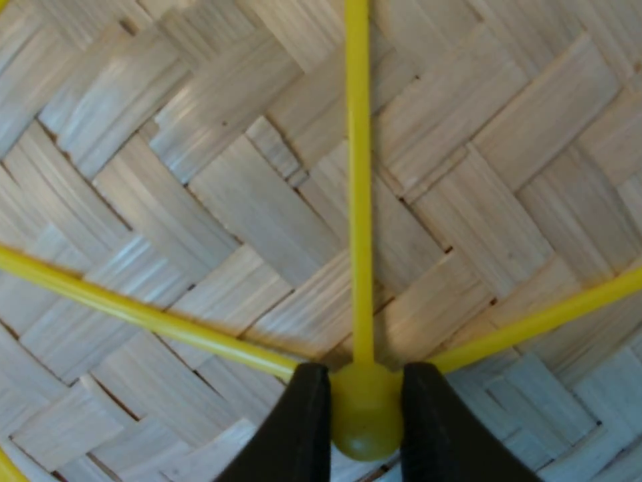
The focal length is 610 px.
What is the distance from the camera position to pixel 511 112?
0.379 ft

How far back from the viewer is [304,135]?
11.8cm

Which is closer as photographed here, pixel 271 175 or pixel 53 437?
pixel 271 175

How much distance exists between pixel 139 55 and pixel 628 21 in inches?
3.66

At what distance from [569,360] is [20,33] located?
0.130 meters

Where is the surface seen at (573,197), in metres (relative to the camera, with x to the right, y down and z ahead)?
(0.050, -0.009, 0.120)

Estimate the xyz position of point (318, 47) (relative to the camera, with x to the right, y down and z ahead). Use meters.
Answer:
(0.000, -0.036, 0.115)

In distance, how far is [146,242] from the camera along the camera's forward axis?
126 millimetres

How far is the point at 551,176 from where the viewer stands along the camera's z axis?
11.8 cm

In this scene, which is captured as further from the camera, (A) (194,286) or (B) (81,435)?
(B) (81,435)

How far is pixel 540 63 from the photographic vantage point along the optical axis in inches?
4.50

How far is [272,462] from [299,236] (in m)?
0.051

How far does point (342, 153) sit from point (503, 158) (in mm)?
31

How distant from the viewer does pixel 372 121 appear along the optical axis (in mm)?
117

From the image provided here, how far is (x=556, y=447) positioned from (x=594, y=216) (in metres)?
0.056

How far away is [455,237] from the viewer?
121 millimetres

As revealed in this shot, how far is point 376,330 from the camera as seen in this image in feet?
0.412

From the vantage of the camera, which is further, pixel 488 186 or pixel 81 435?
pixel 81 435

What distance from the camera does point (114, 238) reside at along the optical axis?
12.7cm

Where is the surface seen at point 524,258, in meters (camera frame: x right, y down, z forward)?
(0.042, 0.004, 0.122)

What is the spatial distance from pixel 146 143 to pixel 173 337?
0.134 ft
